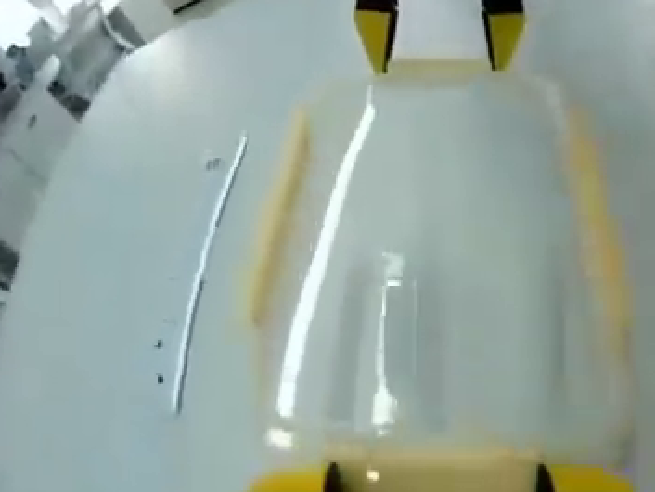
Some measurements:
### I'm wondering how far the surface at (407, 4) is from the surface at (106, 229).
50 cm

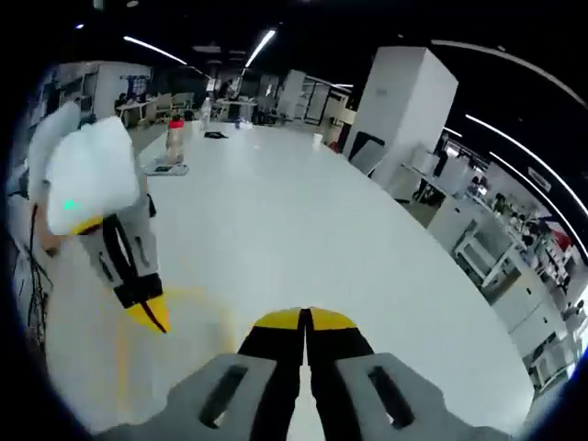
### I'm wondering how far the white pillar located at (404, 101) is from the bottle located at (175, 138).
278 cm

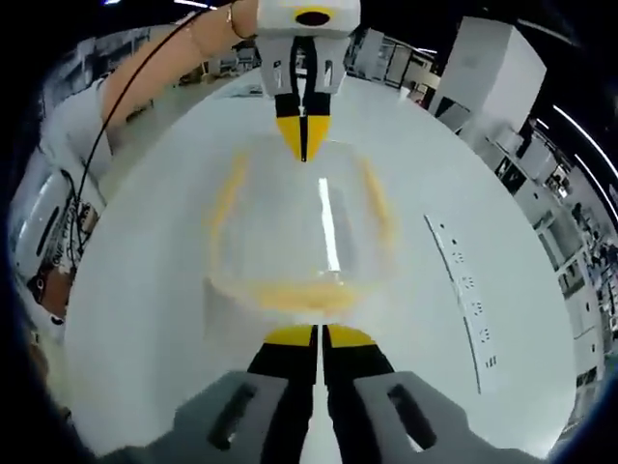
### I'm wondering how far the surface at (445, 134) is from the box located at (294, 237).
90 cm

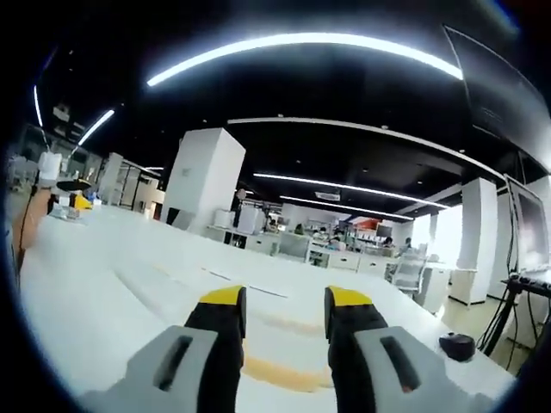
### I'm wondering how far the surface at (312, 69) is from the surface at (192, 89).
197 cm

